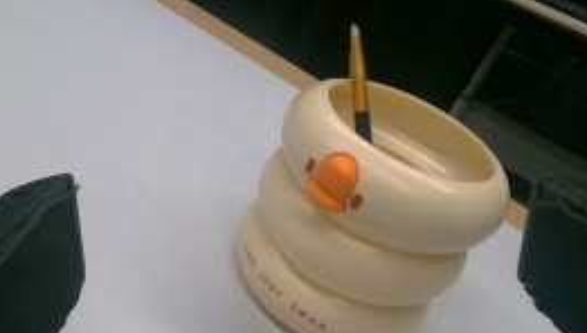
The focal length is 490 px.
Which one's nearer, point (x=513, y=329) or point (x=32, y=286)?
A: point (x=513, y=329)
B: point (x=32, y=286)
B
Depth of point (x=387, y=160) from the viewer?
A: 0.37 meters
B: 0.18 meters
C: 0.76 meters
B
How far away from the viewer does point (x=230, y=181) sit?
A: 0.55 meters
B: 0.31 meters
B
What is the direct line distance between point (x=513, y=329) and point (x=387, y=160)?
A: 0.18 meters
B: 0.11 meters
C: 0.28 meters
A
Give the depth of point (x=421, y=48) relative to the camera.
A: 4.91 meters
B: 1.82 meters
C: 2.99 meters
D: 1.11 meters
B
